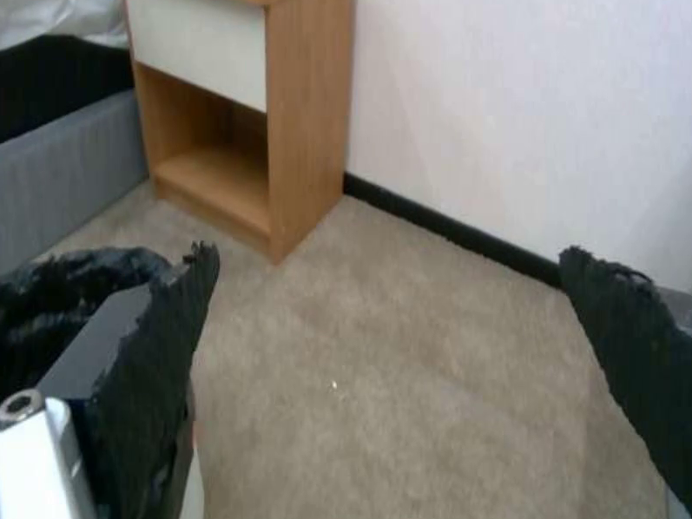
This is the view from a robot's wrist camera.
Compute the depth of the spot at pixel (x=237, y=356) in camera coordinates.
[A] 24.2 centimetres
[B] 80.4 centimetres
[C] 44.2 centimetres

B

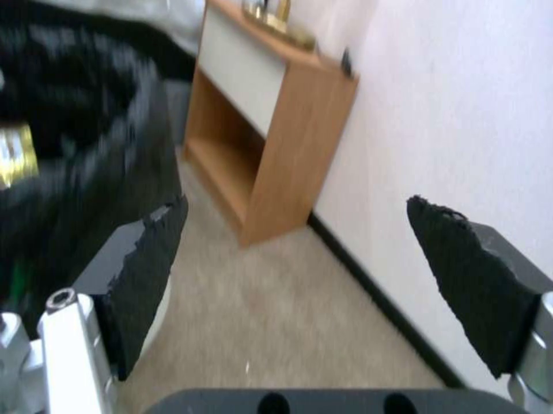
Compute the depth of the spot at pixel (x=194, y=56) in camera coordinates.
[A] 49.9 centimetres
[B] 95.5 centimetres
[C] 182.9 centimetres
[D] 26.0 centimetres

B

